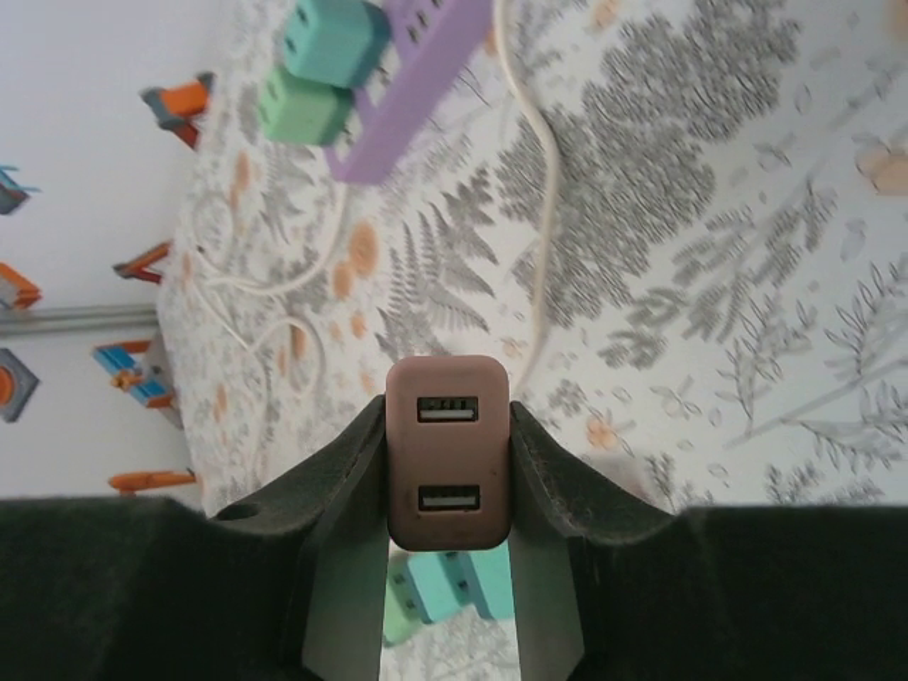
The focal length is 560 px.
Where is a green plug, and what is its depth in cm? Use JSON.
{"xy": [305, 107], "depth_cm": 31.8}
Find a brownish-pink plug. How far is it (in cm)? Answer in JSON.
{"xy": [447, 490], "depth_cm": 11.2}
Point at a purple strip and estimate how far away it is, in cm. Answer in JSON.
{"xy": [412, 100], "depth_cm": 31.2}
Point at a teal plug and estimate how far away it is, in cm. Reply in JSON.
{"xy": [334, 37], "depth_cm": 28.2}
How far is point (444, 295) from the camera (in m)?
0.335
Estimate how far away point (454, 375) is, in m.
0.114
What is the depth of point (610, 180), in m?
0.239
